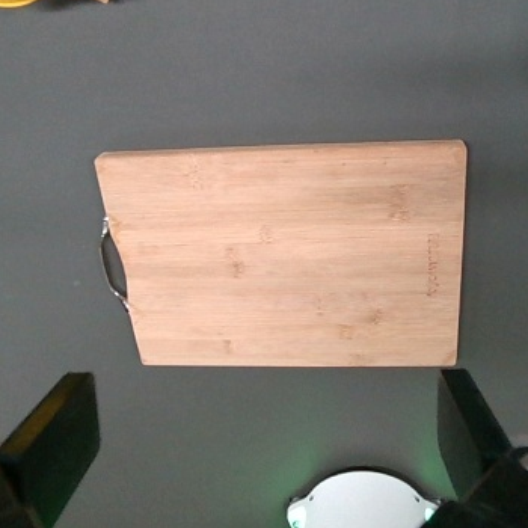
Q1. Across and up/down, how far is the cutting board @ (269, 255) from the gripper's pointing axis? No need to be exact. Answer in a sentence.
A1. Shift 25 millimeters to the left and 36 millimeters down.

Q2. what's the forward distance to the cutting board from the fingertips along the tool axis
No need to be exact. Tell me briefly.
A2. The cutting board: 387 millimeters.

